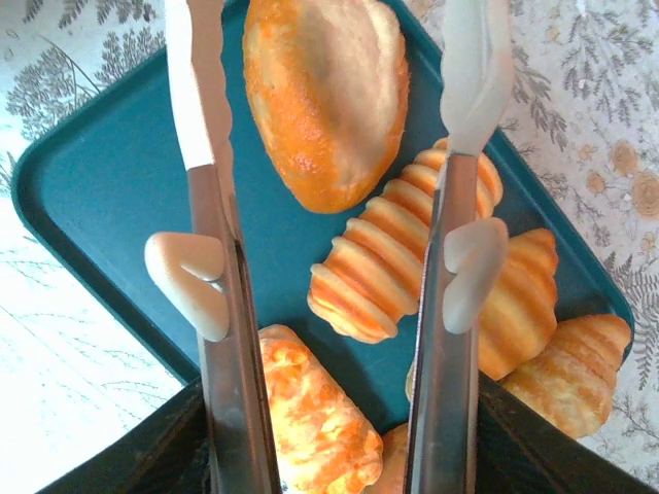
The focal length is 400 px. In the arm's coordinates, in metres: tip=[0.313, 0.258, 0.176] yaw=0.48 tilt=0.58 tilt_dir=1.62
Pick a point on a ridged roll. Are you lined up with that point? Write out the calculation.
Ridged roll: at (365, 287)
Spot straight below the gripper: (268, 317)
Offset right in the picture ≈ 0.051 m
Offset up in the picture ≈ 0.018 m
Picture right, in the arm's axes = (cos(yaw), sin(yaw)) = (cos(0.48), sin(0.48)) = (0.887, 0.462)
Picture up, in the arm's axes = (-sin(yaw), cos(yaw)) = (-0.462, 0.887)
Move = offset right × picture right + offset up × picture up = 0.051 × (0.887, 0.462) + 0.018 × (-0.462, 0.887) = (0.037, 0.040) m
New position = tip + move = (0.313, 0.258) + (0.037, 0.040) = (0.350, 0.298) m
Length of the move = √(0.037² + 0.040²) = 0.054 m
Lined up (within 0.02 m)? 0.054 ≥ 0.02, so no
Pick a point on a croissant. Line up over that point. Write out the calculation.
Croissant: at (568, 381)
Spot straight below the gripper: (268, 317)
Offset right in the picture ≈ 0.189 m
Offset up in the picture ≈ -0.046 m
Picture right, in the arm's axes = (cos(yaw), sin(yaw)) = (cos(0.48), sin(0.48)) = (0.887, 0.462)
Picture up, in the arm's axes = (-sin(yaw), cos(yaw)) = (-0.462, 0.887)
Move = offset right × picture right + offset up × picture up = 0.189 × (0.887, 0.462) + (-0.046) × (-0.462, 0.887) = (0.189, 0.047) m
New position = tip + move = (0.313, 0.258) + (0.189, 0.047) = (0.502, 0.305) m
Length of the move = √(0.189² + 0.047²) = 0.195 m
Already lined up (within 0.02 m)? 0.195 ≥ 0.02, so no
